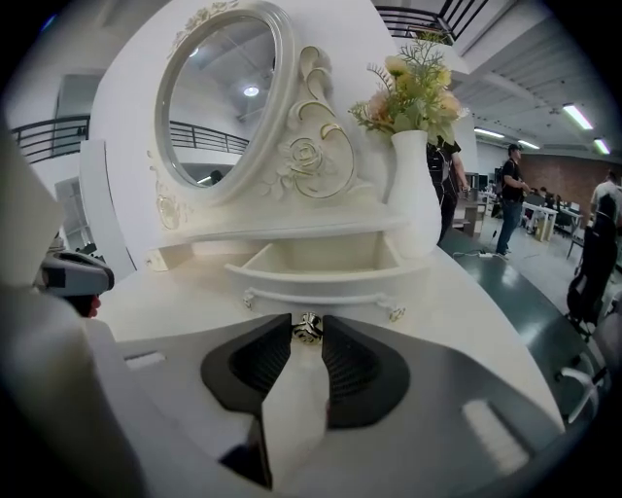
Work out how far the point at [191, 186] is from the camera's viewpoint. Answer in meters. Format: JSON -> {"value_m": 0.340}
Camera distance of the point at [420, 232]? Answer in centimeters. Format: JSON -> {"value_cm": 19.6}
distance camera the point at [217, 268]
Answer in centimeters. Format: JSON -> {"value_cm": 30.2}
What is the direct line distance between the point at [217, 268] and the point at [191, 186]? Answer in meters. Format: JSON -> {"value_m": 0.258}
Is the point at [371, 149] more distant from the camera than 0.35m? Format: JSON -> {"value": false}
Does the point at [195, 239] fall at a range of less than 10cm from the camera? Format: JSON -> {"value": false}
